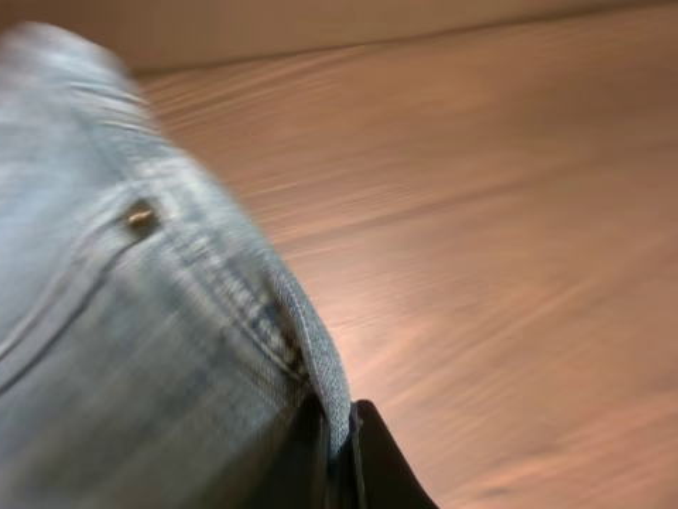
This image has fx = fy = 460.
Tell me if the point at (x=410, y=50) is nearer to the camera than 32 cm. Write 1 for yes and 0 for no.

0

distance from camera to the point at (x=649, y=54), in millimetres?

495 mm

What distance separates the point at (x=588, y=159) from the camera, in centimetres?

43.6 cm

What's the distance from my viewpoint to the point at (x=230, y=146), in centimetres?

37.0 cm

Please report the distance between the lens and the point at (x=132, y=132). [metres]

0.368 m

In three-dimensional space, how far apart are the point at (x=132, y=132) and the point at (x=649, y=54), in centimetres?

53.6 cm

